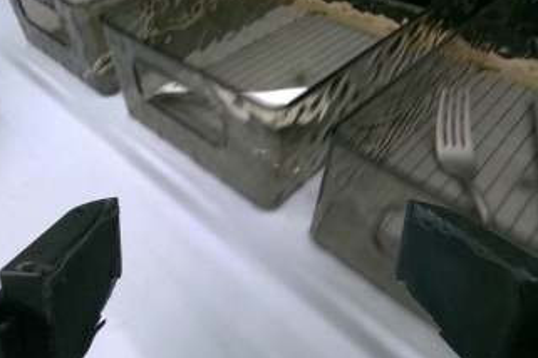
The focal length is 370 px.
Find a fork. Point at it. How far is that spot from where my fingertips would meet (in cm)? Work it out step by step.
Where the fingertips would meet: at (251, 212), depth ≈ 11.2 cm
Fork: at (453, 143), depth ≈ 24.9 cm
Ahead = object depth - fingertip depth = 24.9 - 11.2 = 13.7 cm
Right of the fingertips ≈ 15.0 cm
Down from the fingertips ≈ -3.9 cm
Straight-line distance = √(ahead² + right² + down²) = √(13.7² + 15.0² + (-3.9)²) = 20.7 cm
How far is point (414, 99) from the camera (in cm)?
21.6
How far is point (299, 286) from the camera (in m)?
0.19
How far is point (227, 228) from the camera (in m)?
0.21
